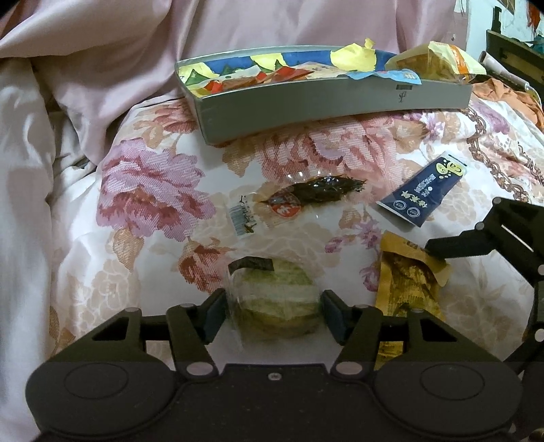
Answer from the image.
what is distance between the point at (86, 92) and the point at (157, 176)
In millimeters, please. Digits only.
161
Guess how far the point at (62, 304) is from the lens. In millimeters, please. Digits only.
137
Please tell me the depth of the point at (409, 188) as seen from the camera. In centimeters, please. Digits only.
21.8
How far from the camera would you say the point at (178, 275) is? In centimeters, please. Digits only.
17.4
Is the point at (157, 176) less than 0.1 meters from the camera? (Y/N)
N.
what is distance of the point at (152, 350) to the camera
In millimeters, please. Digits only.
138
